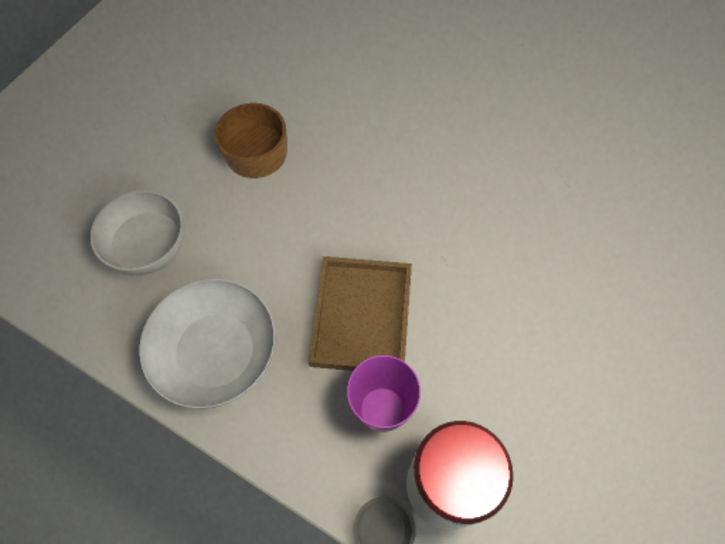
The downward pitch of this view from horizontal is 65°.
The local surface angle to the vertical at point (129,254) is 90°.
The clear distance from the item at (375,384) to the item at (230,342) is 8.4 cm.
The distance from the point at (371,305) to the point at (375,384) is 8.6 cm.
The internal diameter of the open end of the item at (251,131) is 7.3 cm.
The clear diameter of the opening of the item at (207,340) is 12.6 cm.
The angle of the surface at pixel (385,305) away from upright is 90°.
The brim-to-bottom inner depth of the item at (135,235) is 2.7 cm.
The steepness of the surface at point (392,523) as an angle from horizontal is 0°.
